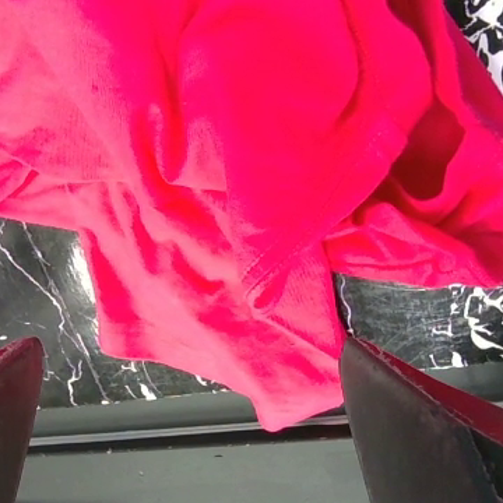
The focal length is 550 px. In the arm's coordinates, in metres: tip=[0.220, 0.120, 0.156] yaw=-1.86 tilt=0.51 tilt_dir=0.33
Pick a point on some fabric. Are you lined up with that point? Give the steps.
Fabric: at (250, 116)
Spot straight below the gripper: (249, 249)
Gap right in the image ≈ -0.006 m
Gap up in the image ≈ 0.046 m
Image right, in the arm's axes = (cos(yaw), sin(yaw)) = (cos(-1.86), sin(-1.86)) = (-0.285, -0.958)
Image up, in the arm's axes = (-sin(yaw), cos(yaw)) = (0.958, -0.285)
Move = gap right × image right + gap up × image up = -0.006 × (-0.285, -0.958) + 0.046 × (0.958, -0.285) = (0.046, -0.007) m
Goal = tip + move = (0.220, 0.120) + (0.046, -0.007) = (0.266, 0.113) m
Length of the move = √(0.046² + (-0.007)²) = 0.047 m
Lined up (within 0.02 m)? 0.047 ≥ 0.02, so no
